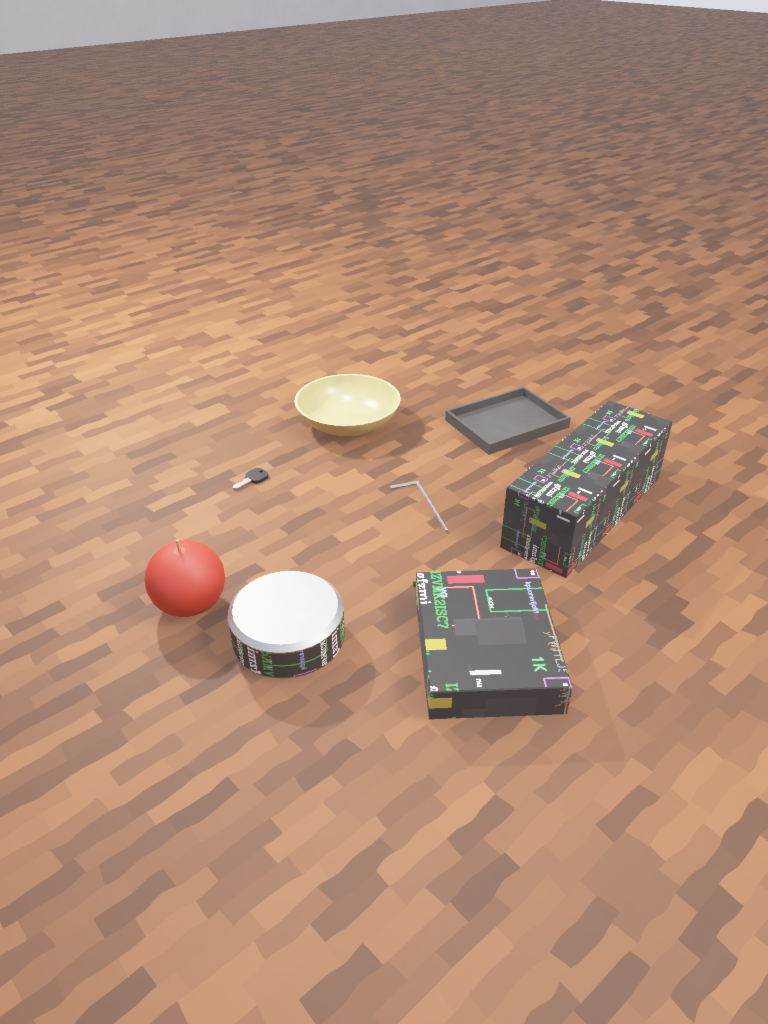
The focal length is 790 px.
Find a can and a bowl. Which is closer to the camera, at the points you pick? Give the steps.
Can: pixel (286, 624), depth ≈ 56.6 cm
Bowl: pixel (347, 403), depth ≈ 88.0 cm
Compare the depths: 56.6 < 88.0
Closer to the camera: can
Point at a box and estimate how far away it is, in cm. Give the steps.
Location: (489, 645)
Opposite edges: (421, 645), (558, 640)
Size in the image = √((558 − 421)² + (645 − 640)²) = 137 px
Real size ≈ 9.7 cm
Depth = focal length × real size / size in the image = 790 × 9.7 / 137 = 55.9 cm
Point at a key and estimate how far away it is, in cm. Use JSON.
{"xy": [252, 478], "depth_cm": 76.7}
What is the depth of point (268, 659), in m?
0.56
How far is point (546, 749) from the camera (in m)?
0.52
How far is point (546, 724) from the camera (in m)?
0.54
